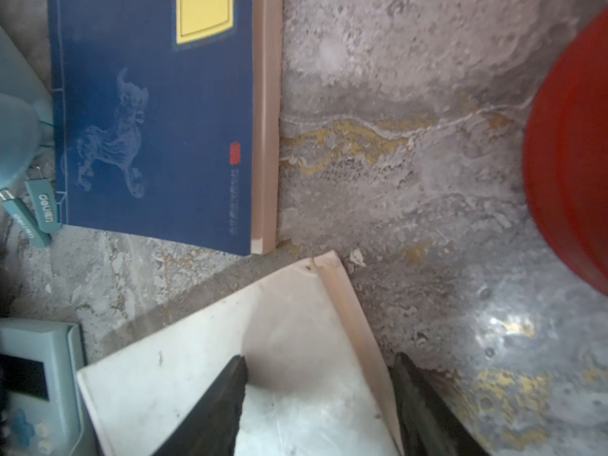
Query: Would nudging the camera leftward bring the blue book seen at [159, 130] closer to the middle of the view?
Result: yes
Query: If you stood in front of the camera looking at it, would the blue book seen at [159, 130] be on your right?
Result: yes
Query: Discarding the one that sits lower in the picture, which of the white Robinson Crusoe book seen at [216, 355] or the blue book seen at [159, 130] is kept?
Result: the blue book
